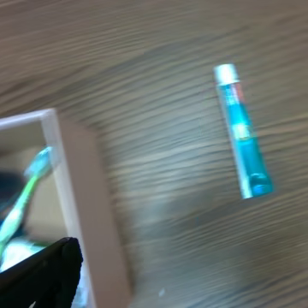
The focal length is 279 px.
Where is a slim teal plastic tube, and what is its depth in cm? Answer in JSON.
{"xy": [241, 132], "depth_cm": 29.6}
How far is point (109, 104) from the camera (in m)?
0.314
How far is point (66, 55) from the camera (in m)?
0.318
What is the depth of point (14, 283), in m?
0.065
